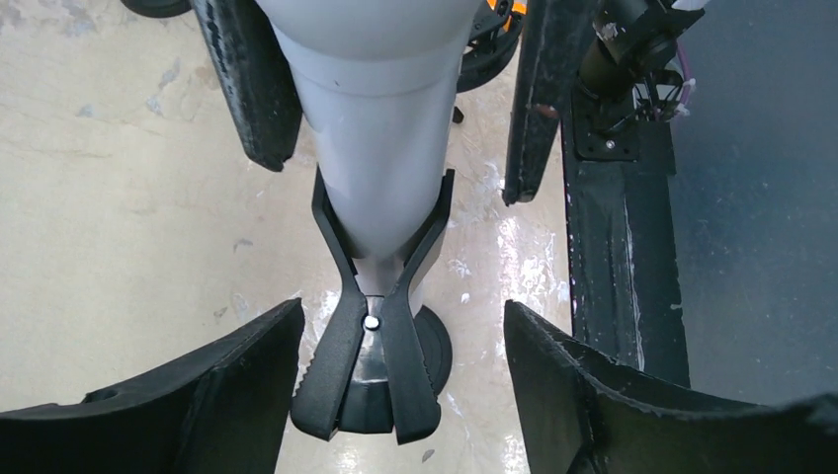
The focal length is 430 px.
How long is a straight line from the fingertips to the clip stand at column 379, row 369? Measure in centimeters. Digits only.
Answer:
3.4
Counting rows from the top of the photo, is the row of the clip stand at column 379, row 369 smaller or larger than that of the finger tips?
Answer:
larger
